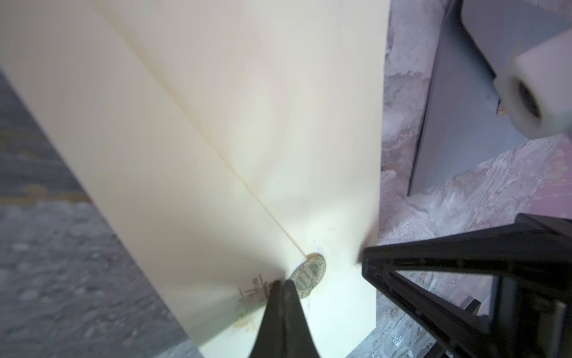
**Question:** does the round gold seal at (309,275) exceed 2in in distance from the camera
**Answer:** yes

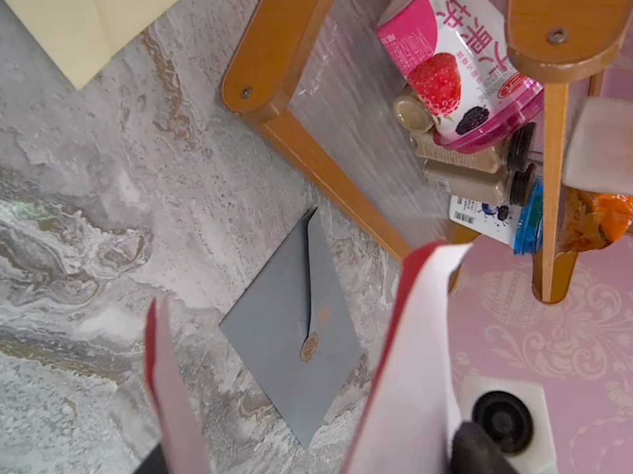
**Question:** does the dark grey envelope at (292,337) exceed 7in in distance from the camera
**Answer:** yes

